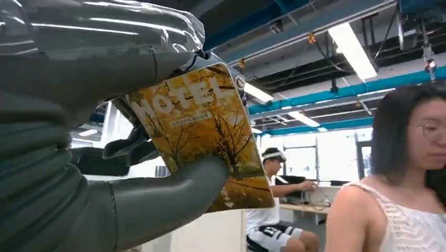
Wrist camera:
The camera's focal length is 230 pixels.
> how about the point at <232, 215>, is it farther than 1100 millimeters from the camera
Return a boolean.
false
